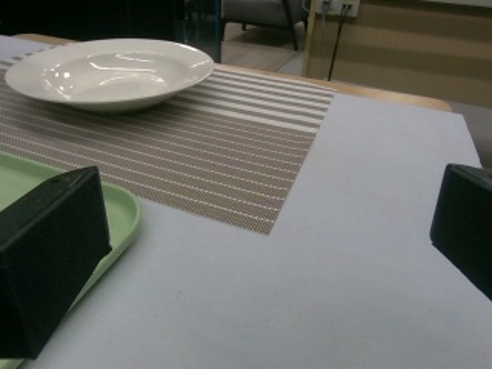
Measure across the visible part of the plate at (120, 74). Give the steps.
Real size ≈ 20.0 cm
Edges: (6, 75), (209, 75)
Size in the image = 209 - 6 = 203 px
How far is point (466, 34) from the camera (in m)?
1.28
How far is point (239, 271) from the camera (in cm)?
19.1
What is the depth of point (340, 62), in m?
1.49
